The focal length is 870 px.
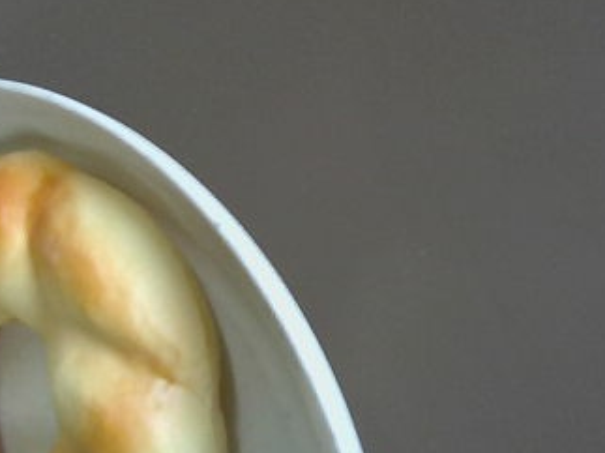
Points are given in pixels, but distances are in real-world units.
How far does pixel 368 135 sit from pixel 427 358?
0.079 meters

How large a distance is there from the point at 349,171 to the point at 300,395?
0.503 feet

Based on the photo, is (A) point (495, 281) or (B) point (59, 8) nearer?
(A) point (495, 281)

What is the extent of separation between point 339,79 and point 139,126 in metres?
0.085

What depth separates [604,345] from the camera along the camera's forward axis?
0.908 feet

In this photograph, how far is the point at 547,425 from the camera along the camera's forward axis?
28.7 cm

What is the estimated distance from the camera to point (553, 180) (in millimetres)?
278

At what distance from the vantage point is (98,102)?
0.341 m

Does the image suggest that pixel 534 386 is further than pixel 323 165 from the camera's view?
No

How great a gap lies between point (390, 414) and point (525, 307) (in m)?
0.061

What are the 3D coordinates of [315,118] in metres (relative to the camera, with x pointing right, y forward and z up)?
(0.005, 0.307, 0.038)

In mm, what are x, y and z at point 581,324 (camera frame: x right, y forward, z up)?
(88, 279, -31)

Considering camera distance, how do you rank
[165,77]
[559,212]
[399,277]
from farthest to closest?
[165,77], [399,277], [559,212]

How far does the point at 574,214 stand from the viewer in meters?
0.276

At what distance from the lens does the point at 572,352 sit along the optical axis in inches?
11.07

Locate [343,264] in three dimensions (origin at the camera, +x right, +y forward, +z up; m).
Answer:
(0.015, 0.309, -0.013)

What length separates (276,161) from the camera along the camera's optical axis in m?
0.315

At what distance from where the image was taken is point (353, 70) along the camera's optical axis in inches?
11.82

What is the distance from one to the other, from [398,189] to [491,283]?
0.144 feet

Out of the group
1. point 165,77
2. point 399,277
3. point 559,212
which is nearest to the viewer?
point 559,212

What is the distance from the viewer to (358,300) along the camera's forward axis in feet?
1.011

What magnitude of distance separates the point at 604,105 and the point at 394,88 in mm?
69

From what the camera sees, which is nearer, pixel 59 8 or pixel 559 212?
pixel 559 212
